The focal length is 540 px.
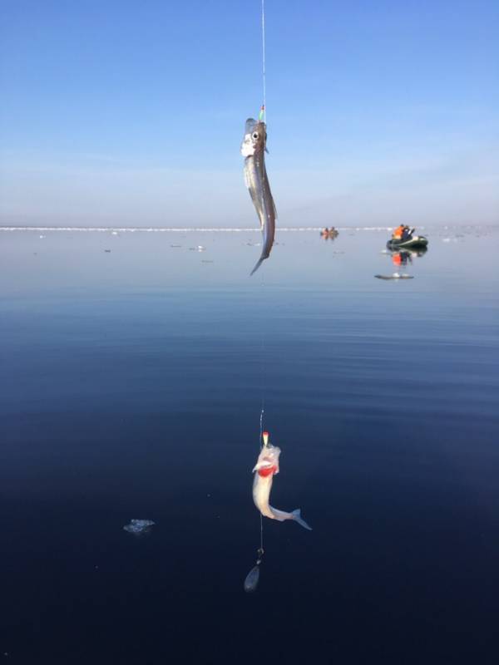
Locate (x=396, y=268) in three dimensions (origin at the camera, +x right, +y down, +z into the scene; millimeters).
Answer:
(8884, -3851, 32531)

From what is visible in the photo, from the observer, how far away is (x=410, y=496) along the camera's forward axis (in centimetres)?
565

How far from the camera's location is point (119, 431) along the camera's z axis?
724 cm

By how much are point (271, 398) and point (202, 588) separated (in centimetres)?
441

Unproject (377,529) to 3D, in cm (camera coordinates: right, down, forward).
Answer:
(121, 186, 507)

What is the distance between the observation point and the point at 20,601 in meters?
4.20

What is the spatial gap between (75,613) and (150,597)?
0.56 meters

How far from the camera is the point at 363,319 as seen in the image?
15.1 metres

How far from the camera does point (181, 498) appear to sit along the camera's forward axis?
5.63m

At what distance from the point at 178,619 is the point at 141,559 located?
802 mm

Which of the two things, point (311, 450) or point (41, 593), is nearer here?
point (41, 593)

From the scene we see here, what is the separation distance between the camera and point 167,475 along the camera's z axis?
6090mm

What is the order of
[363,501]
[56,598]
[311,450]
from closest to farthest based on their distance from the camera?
[56,598] < [363,501] < [311,450]

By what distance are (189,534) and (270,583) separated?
97 centimetres

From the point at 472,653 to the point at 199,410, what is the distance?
4.97 meters

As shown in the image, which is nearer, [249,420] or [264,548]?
[264,548]

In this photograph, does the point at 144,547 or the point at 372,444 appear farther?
the point at 372,444

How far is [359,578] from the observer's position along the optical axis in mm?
4430

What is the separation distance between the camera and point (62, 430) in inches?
287

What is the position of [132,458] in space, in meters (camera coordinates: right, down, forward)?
(-1.41, 1.52, 6.49)

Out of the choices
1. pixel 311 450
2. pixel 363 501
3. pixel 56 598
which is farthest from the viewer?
pixel 311 450

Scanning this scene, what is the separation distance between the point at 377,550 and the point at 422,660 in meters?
1.11

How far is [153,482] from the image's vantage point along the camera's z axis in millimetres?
5945
